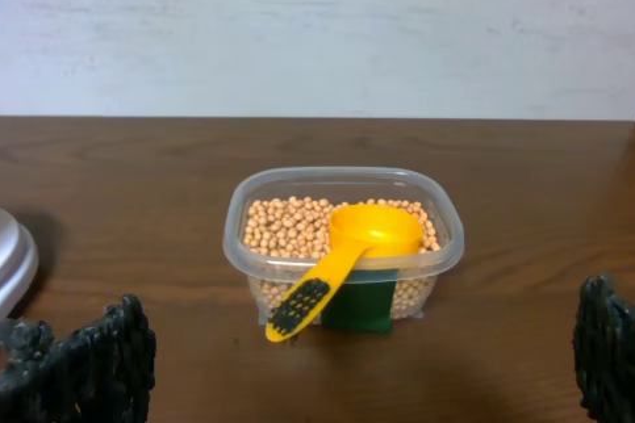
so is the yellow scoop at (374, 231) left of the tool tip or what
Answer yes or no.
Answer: No
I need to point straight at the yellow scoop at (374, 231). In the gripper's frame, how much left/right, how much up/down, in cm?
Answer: Shift 1.5 centimeters right and 8.2 centimeters down.
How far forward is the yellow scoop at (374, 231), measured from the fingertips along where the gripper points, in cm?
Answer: Something like 18.4 centimeters.
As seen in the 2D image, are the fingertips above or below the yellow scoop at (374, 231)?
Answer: The fingertips appear below the yellow scoop at (374, 231) in the 2D image.
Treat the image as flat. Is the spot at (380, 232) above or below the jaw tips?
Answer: In the image, the spot at (380, 232) is above the jaw tips.
